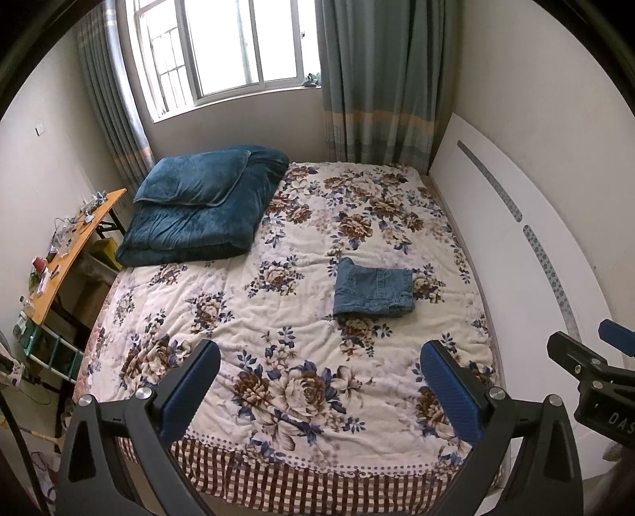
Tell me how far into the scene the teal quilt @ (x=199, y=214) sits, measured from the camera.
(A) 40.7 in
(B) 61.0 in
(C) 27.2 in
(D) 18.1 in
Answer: (A) 40.7 in
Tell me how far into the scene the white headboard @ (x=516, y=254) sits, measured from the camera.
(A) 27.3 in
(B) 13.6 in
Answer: (A) 27.3 in
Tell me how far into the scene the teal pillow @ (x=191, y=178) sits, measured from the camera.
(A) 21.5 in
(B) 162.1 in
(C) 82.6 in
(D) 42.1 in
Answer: (D) 42.1 in
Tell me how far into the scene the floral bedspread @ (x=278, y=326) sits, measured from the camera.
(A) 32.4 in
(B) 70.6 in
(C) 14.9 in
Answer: (A) 32.4 in
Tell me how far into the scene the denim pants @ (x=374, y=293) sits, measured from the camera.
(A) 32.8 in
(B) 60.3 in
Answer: (A) 32.8 in
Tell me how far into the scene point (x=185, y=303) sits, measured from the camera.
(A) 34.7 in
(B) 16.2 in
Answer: (A) 34.7 in
